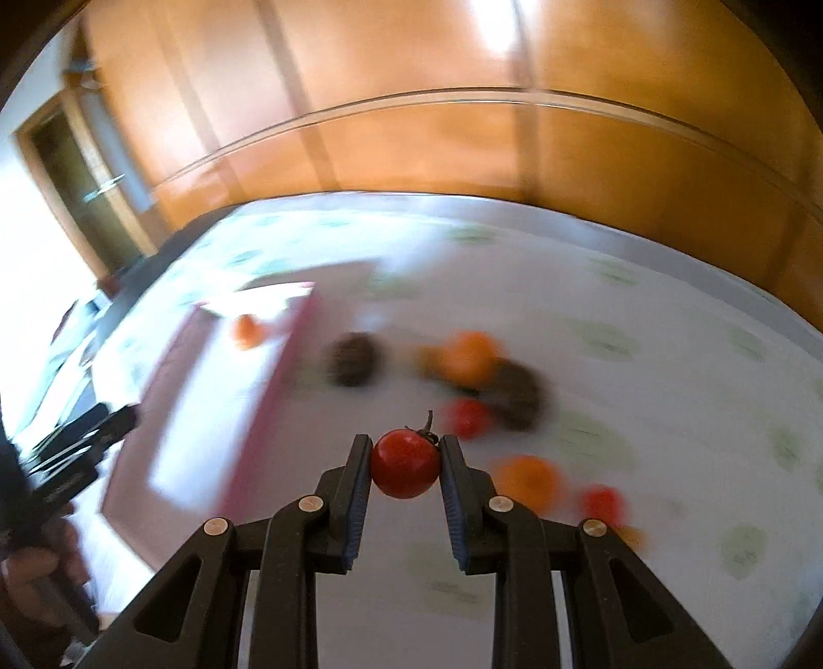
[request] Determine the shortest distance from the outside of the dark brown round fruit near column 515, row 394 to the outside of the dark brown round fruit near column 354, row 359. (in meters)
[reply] Approximately 0.08 m.
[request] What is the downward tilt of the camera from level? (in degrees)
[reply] Approximately 48 deg.
